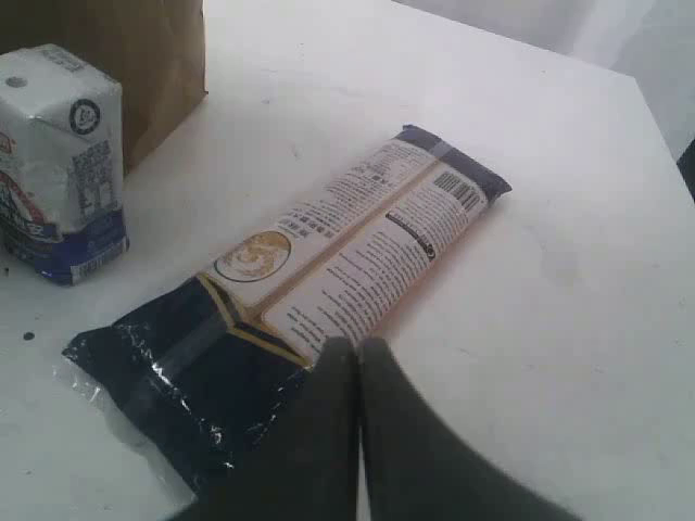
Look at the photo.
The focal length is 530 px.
<question>Is it the case that the noodle packet seen at 327,281 is closer to the camera than the surface at 668,66? (yes/no)</question>
<answer>Yes.</answer>
<question>please estimate depth for the surface at 166,43
In cm, please. Round it. Don't use digits.</question>
<answer>Thirty-five centimetres.</answer>
<question>Tell me the distance between the noodle packet seen at 327,281 and the surface at 189,266. In cm, please. Round it. Don't use digits.</question>
<answer>Eight centimetres.</answer>
<question>Which sits further from the lens, the surface at 456,63 or the surface at 200,40?</question>
<answer>The surface at 456,63.</answer>
<question>Compare the depth of the surface at 191,106 and the surface at 561,435; which is closer to the camera?</question>
<answer>The surface at 561,435.</answer>
<question>The surface at 189,266 — depth, in cm? Round it. Don't use digits.</question>
<answer>Thirty-one centimetres.</answer>
